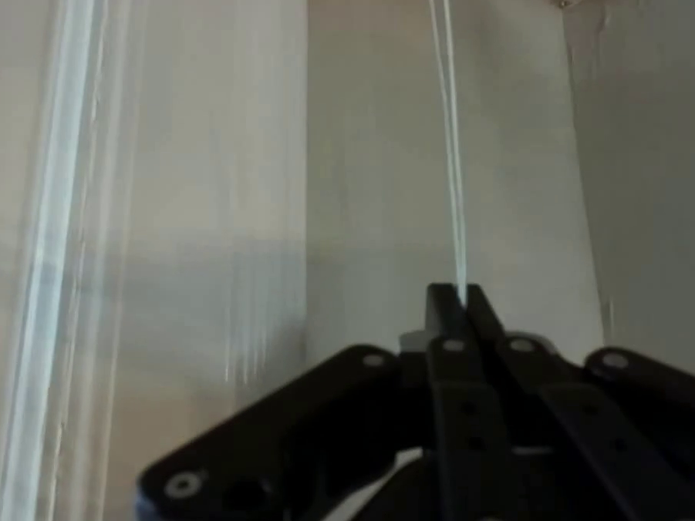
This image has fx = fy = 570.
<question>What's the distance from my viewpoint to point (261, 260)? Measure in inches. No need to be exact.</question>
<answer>10in</answer>
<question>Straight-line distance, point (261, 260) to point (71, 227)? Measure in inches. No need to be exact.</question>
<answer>3in</answer>
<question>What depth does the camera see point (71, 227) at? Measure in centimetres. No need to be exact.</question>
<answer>21cm</answer>
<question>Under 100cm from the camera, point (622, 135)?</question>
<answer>yes</answer>
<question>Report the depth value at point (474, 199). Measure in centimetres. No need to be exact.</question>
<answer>42cm</answer>
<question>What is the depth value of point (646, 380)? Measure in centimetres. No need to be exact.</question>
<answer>11cm</answer>
